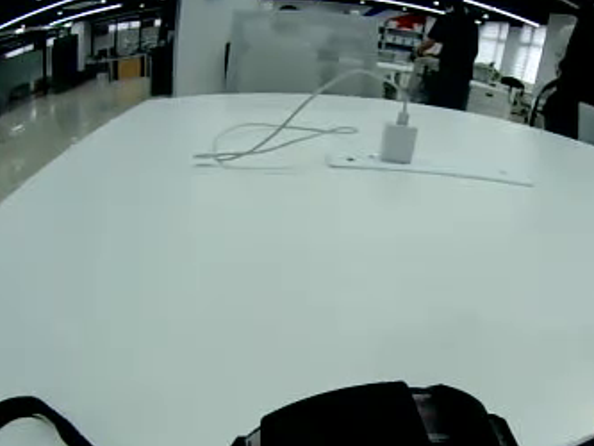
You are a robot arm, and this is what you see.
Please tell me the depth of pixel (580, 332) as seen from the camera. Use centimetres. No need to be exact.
~21 centimetres
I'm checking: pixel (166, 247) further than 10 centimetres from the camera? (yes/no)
yes
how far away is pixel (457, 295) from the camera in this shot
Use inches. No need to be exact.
~10 inches
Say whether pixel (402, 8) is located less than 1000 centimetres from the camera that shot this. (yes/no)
yes
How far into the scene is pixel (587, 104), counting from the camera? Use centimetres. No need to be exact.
~110 centimetres
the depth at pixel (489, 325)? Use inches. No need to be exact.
~9 inches
